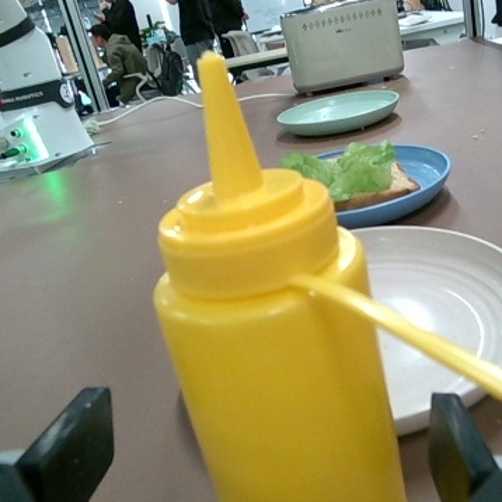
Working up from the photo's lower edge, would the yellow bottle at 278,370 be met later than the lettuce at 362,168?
no

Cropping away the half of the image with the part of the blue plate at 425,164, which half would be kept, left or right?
left

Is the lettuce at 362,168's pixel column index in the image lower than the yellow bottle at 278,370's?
no

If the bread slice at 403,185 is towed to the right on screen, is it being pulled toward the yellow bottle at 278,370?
no

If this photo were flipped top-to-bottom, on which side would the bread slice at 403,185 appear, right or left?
right

